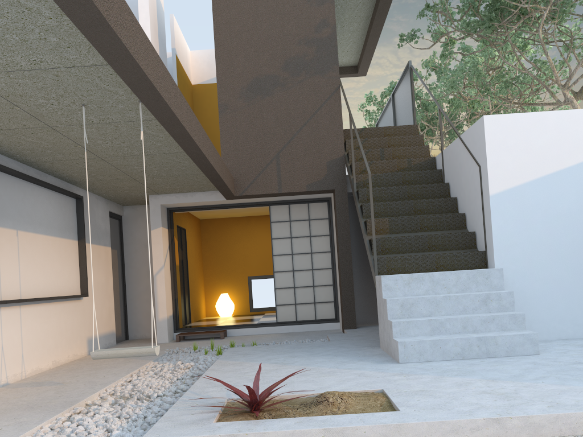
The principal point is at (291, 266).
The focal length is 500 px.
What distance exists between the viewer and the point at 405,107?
8150 mm

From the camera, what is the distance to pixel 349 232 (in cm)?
708

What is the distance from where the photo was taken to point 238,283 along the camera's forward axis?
1054 centimetres

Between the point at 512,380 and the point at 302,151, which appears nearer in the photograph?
the point at 512,380

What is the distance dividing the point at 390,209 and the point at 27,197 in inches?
156

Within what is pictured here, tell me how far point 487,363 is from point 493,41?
6.11m

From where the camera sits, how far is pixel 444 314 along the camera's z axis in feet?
14.9

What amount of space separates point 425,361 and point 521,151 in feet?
7.79

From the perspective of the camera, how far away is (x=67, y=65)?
9.95 feet

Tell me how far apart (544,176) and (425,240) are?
50.5 inches

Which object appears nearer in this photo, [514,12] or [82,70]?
[82,70]

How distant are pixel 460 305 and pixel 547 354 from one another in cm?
81

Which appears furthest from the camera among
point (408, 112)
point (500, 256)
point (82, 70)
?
point (408, 112)

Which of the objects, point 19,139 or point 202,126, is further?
point 202,126

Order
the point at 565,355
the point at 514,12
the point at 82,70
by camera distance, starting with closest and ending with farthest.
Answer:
1. the point at 82,70
2. the point at 565,355
3. the point at 514,12

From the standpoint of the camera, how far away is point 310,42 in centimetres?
715

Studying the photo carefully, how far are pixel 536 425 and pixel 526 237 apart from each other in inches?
113

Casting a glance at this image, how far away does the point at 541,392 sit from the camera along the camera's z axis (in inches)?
115

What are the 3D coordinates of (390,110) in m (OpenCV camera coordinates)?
(1.84, -2.89, 9.35)

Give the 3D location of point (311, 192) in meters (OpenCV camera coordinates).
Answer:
(0.29, -1.06, 7.19)

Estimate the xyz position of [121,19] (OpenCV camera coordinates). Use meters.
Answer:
(-0.84, -1.23, 2.50)

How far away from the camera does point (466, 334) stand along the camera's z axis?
4330 millimetres

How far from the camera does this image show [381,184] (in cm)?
637
